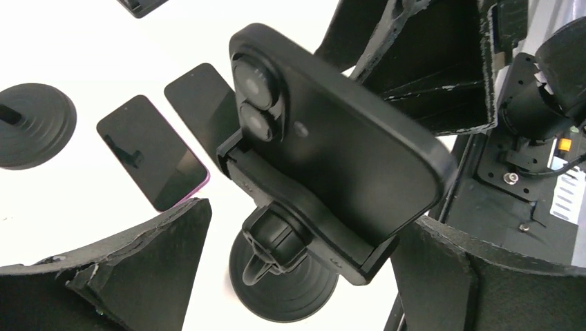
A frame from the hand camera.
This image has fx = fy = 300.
checking depth order, pixel [198, 167] or pixel [558, 20] nearer the camera?
Answer: Of pixel [198, 167] and pixel [558, 20], the one in front from the camera's view is pixel [198, 167].
If you measured straight from pixel [17, 256] to pixel [558, 20] with a ruler, what would you get? Give it in cm.
Answer: Going straight from pixel [17, 256] to pixel [558, 20] covers 73.0 cm.
Say which is nearer to the lens: pixel [410, 17] or pixel [37, 179].
Answer: Checking pixel [410, 17] against pixel [37, 179], the one with less depth is pixel [410, 17].
What's the camera's distance to pixel [448, 71]? Give it in cm.
Answer: The camera depth at pixel [448, 71] is 12.5 cm.
How far from the camera would you say pixel [347, 153] is? Give it in cm.
Answer: The camera sees pixel [347, 153] at a depth of 7.8 cm.
